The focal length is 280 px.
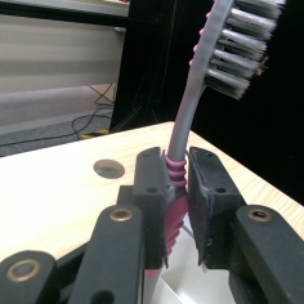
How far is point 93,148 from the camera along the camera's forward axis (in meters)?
0.467

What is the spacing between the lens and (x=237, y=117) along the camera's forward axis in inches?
48.05

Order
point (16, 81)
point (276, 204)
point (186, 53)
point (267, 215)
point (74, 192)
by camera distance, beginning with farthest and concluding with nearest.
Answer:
point (16, 81) > point (186, 53) > point (276, 204) > point (74, 192) > point (267, 215)

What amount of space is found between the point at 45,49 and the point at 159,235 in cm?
154.3

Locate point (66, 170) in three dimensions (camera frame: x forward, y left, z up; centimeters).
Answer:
(40.5, 12.5, -2.7)

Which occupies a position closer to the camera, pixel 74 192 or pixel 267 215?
pixel 267 215

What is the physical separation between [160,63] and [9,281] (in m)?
1.396

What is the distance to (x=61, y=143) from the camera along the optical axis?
161.5 cm

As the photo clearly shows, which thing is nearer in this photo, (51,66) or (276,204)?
(276,204)

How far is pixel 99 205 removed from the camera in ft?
1.197

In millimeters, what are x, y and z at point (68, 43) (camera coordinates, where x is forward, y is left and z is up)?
(1487, 445, 582)

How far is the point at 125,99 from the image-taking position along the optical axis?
1.529 m

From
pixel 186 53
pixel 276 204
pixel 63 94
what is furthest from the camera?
pixel 63 94

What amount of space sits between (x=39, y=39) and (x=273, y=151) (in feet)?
3.968

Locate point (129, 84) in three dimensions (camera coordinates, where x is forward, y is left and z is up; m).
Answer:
(1.472, 0.119, 0.355)

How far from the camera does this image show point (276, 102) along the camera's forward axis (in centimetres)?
109.8

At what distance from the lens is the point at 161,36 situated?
4.357 feet

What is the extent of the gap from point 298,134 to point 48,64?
49.01 inches

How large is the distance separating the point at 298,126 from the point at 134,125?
32.34 inches

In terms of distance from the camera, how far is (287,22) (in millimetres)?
1005

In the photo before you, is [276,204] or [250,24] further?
[276,204]

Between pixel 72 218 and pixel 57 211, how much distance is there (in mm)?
21

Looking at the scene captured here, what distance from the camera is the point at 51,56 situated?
1.458m
